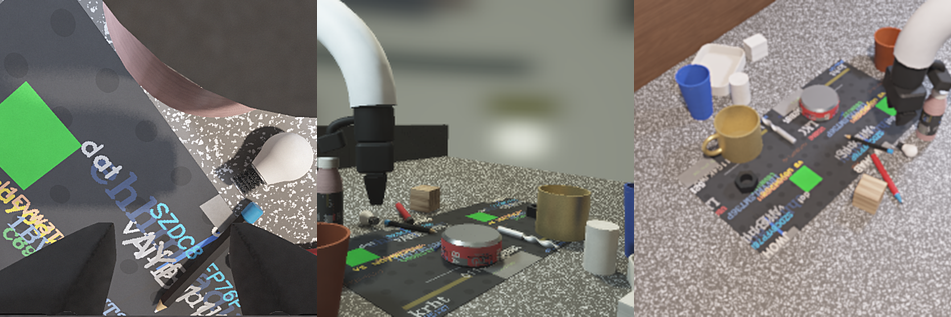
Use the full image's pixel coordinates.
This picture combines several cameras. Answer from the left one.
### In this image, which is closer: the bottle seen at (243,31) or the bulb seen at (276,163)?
bottle

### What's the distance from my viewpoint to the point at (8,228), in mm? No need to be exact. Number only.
166

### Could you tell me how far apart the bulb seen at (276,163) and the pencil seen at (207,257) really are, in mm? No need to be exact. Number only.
74

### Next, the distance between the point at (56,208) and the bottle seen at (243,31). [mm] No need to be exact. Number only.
165

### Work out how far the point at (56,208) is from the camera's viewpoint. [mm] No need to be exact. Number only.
159

